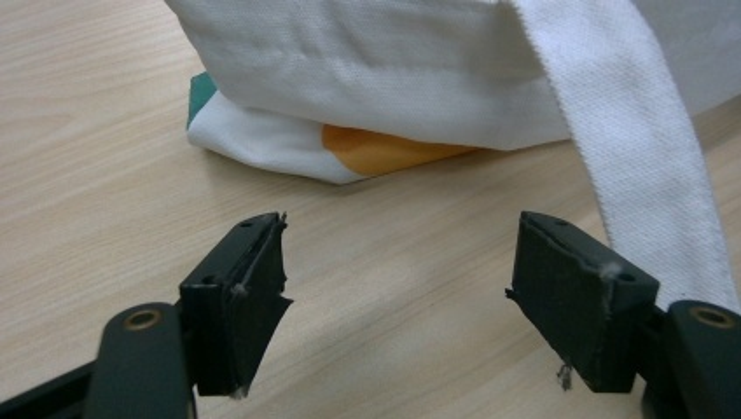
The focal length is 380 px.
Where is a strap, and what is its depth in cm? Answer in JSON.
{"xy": [589, 37], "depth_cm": 8.9}
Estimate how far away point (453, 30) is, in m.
0.119
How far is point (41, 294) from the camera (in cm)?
14.3
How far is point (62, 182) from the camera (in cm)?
16.9
